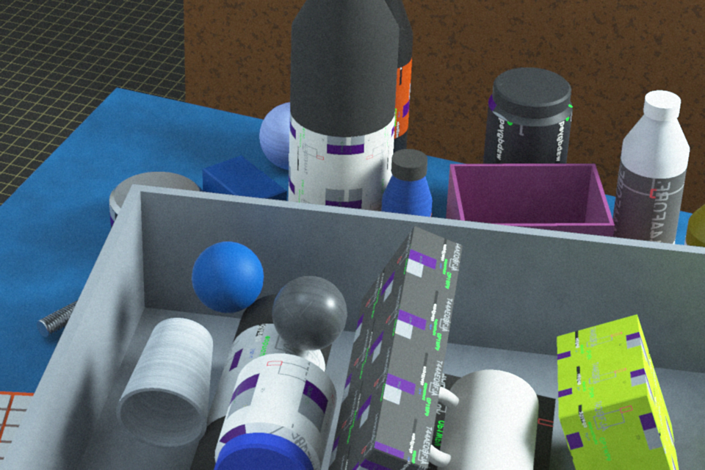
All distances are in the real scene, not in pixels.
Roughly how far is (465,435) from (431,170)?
0.54 metres

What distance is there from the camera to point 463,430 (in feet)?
4.21

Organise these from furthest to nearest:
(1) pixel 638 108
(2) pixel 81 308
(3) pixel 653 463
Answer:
(1) pixel 638 108, (2) pixel 81 308, (3) pixel 653 463

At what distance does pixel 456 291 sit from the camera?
1.51 m

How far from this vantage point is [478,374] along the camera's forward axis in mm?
1323

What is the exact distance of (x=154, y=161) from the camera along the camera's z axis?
1773mm

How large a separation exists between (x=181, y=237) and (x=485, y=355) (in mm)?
269

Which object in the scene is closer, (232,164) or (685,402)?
(685,402)

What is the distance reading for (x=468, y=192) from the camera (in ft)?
5.34

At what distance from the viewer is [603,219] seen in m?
1.57

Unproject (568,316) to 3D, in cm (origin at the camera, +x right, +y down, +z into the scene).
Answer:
(17.6, 6.7, 151.0)

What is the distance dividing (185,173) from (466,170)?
0.962 ft

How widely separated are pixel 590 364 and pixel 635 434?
3.42 inches

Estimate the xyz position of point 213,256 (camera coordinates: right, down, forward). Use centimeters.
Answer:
(-10.9, 1.7, 144.8)

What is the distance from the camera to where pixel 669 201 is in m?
1.62

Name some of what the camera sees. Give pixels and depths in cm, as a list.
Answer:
- cup [173,372]: 133.2 cm
- mug [487,424]: 128.0 cm

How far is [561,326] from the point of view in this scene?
1517 millimetres

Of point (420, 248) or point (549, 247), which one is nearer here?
point (420, 248)
